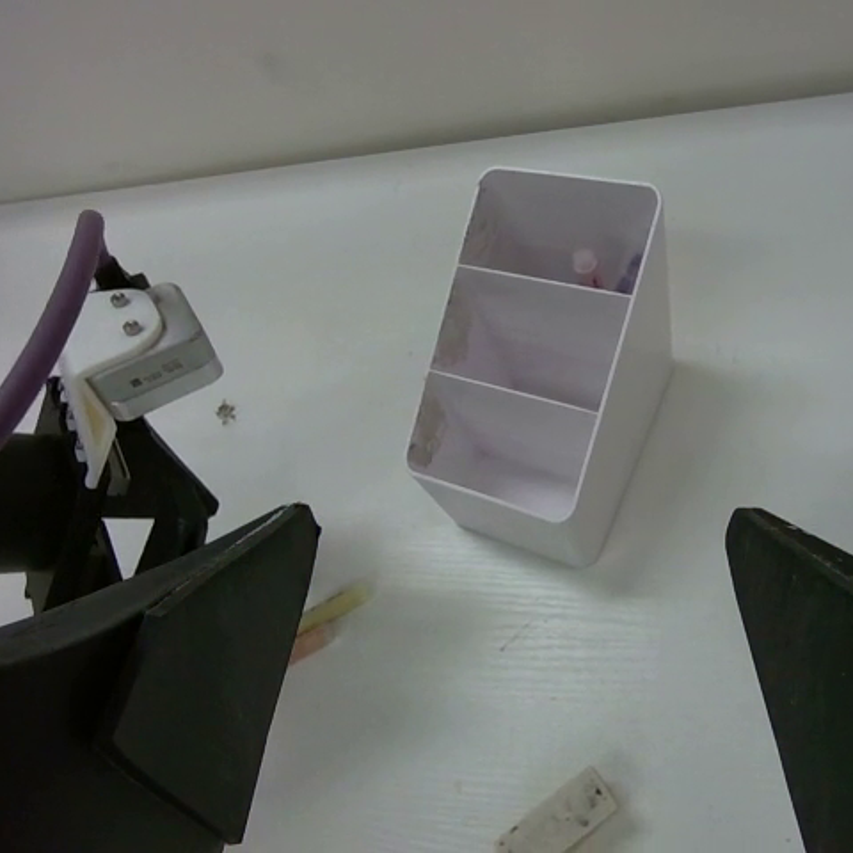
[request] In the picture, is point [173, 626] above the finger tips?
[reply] no
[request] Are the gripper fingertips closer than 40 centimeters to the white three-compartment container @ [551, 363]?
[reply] yes
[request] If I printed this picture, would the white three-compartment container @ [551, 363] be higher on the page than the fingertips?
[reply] yes
